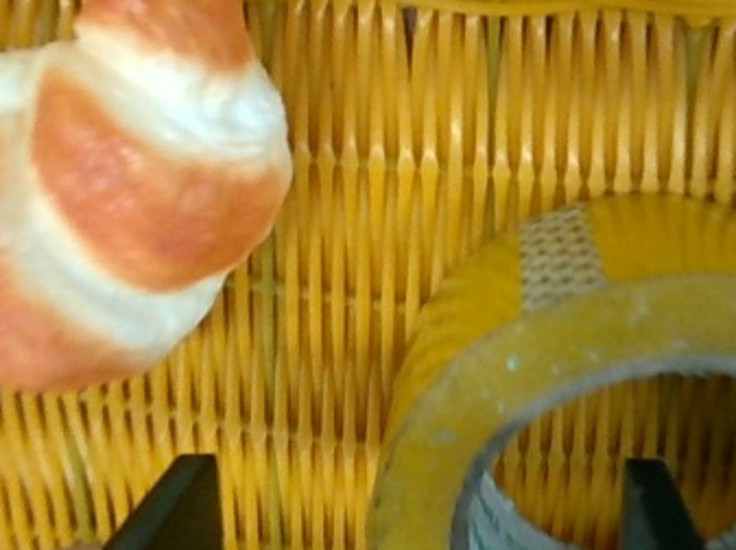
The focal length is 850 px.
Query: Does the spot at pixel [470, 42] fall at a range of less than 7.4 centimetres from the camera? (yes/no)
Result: No.
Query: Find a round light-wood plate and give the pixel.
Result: Not in view.
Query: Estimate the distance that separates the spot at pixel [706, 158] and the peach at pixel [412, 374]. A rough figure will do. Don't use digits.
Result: Peach not found.
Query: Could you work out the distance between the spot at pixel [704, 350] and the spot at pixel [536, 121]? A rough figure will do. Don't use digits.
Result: Six centimetres.
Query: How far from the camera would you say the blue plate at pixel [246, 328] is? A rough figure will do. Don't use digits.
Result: Not in view.
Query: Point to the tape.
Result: [684, 433]
